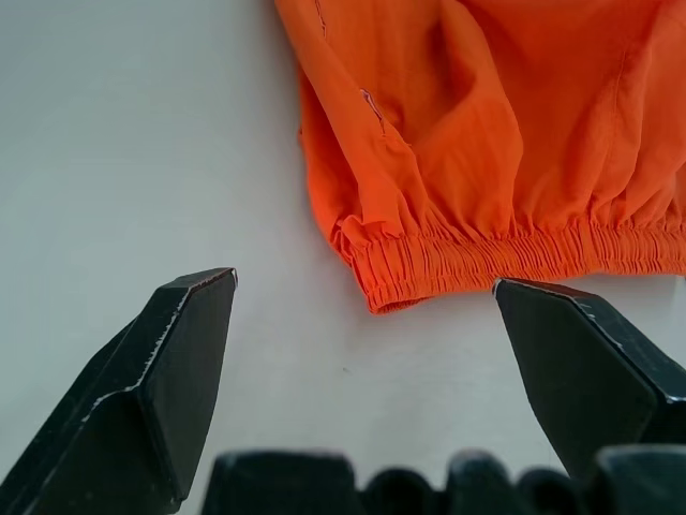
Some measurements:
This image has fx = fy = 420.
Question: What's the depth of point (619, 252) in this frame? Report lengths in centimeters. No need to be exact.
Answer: 17 cm.

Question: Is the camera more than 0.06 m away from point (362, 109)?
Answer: yes

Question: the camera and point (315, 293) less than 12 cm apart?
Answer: no

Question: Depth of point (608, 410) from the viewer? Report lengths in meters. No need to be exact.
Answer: The camera is 0.06 m from point (608, 410).

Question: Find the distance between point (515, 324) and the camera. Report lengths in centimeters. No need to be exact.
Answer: 9 cm or so.

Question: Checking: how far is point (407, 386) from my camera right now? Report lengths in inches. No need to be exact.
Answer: Around 6 in.

